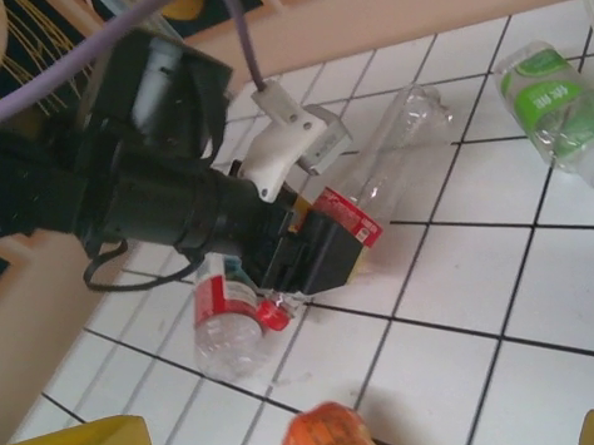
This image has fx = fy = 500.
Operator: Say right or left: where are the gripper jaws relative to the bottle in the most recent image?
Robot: left
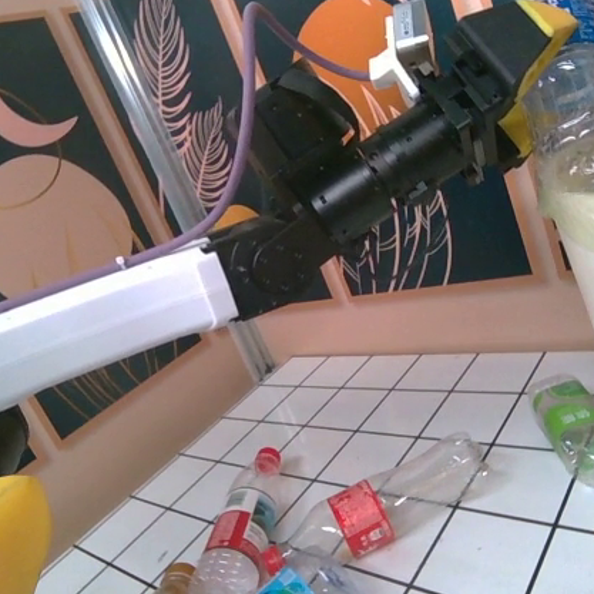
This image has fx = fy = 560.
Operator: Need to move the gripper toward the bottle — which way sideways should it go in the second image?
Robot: right
